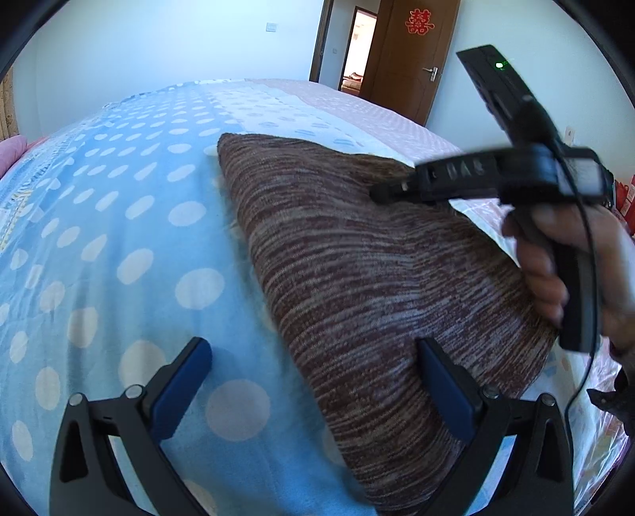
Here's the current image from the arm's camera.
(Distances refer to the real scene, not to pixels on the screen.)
the point at [436, 387] / the point at [182, 211] distance - 20 cm
closest between the point at [182, 211] and the point at [337, 381] - the point at [337, 381]
the point at [471, 333] ↔ the point at [210, 354] distance - 14 cm
